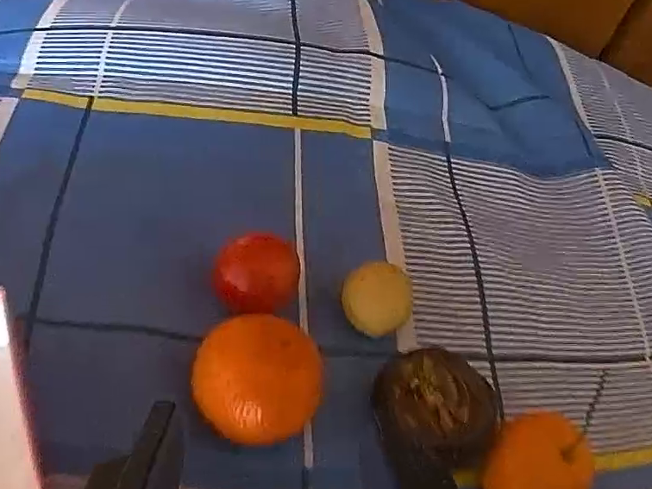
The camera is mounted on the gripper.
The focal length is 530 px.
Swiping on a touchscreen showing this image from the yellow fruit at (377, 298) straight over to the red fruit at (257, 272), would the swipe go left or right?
left

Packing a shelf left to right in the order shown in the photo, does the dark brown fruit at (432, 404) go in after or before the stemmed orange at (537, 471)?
before

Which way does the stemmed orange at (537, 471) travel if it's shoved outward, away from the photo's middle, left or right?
right

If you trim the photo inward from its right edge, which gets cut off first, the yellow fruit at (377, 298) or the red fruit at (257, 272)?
the yellow fruit

